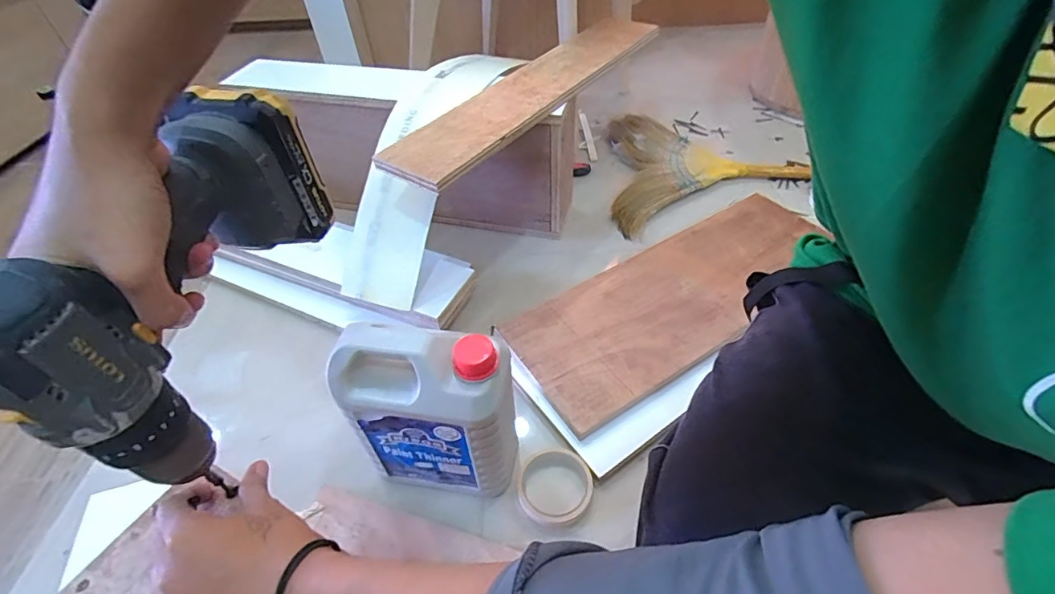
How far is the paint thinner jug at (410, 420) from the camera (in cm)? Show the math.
Endpoints: (327, 387), (513, 387)
Actual size: about 21.3 cm
Size in pixels = 513 - 327 = 186 px
Focal length: about 470 px
Depth = focal length * actual size / size in pixels = 470 * 21.3 / 186 = 53.8 cm
